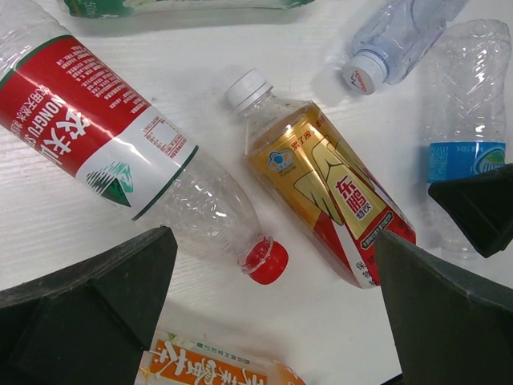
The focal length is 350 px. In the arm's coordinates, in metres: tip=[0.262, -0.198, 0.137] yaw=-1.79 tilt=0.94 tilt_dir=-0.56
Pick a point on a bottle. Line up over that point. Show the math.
Bottle: at (23, 72)
Going straight down, the gripper lands at: (228, 219)
Error right in the picture: about -0.103 m
Error up in the picture: about 0.075 m
Picture right, in the arm's axes = (cos(yaw), sin(yaw)) = (cos(-1.79), sin(-1.79)) = (-0.217, -0.976)
Picture up, in the arm's axes = (-sin(yaw), cos(yaw)) = (0.976, -0.217)
Move = error right * picture right + error up * picture up = -0.103 * (-0.217, -0.976) + 0.075 * (0.976, -0.217) = (0.096, 0.084) m
Goal = tip + move = (0.262, -0.198) + (0.096, 0.084) = (0.358, -0.114) m
Distance to move = sqrt(0.096^2 + 0.084^2) = 0.128 m
Lined up already (within 0.02 m)? 0.128 >= 0.02, so no
